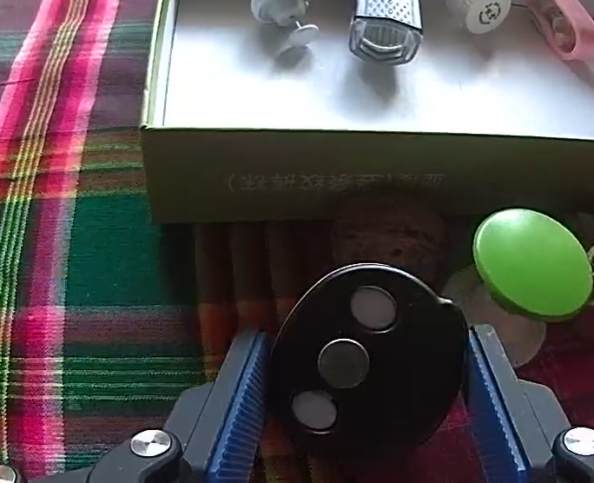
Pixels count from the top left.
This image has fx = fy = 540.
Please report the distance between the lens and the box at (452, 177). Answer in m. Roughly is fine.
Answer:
0.14 m
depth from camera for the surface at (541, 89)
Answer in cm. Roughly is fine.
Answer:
21 cm
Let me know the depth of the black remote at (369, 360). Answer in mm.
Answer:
111 mm
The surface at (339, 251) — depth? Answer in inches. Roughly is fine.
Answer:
5 in
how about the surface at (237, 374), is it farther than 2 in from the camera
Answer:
yes
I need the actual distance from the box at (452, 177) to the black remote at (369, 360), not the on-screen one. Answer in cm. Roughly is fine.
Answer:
6 cm
